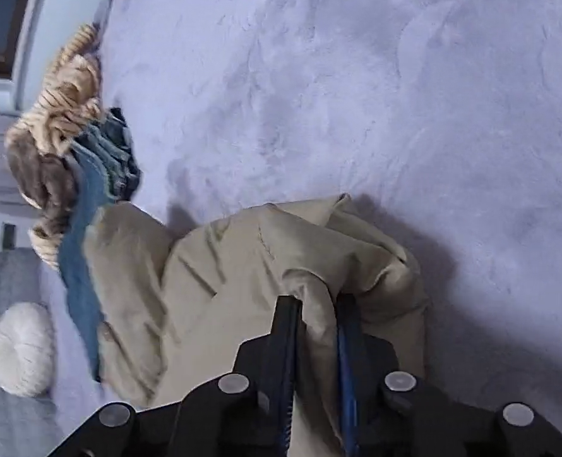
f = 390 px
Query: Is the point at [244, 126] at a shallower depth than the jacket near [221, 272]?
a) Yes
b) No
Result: b
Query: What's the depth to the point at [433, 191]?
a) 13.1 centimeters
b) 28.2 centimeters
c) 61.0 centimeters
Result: a
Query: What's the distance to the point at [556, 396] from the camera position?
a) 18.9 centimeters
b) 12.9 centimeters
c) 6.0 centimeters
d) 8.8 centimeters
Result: d
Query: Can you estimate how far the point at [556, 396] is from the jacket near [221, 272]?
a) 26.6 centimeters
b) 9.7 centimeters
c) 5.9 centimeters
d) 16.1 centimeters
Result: d
